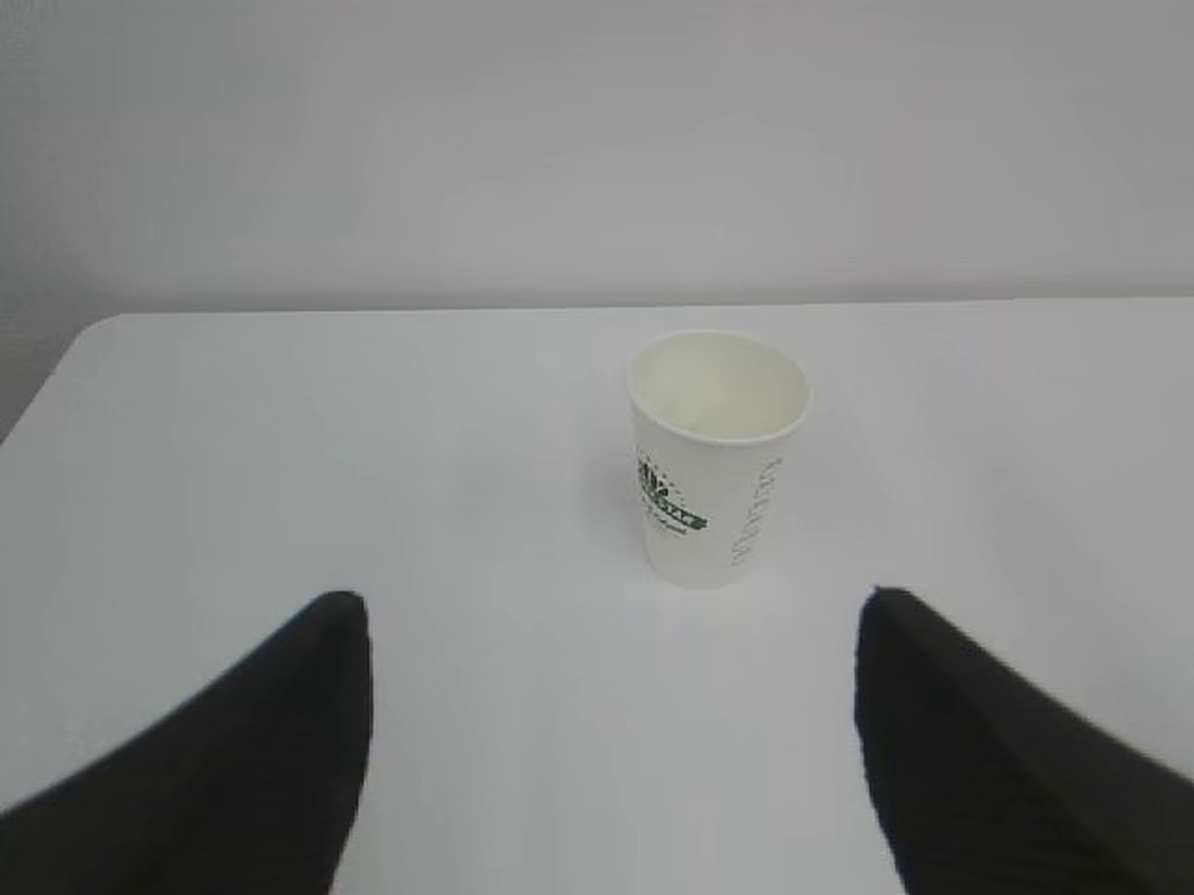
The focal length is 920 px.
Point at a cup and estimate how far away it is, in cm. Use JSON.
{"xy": [719, 401], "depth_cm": 47.7}
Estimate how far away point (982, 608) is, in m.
0.469
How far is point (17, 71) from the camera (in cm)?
57.2
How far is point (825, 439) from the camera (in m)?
0.571
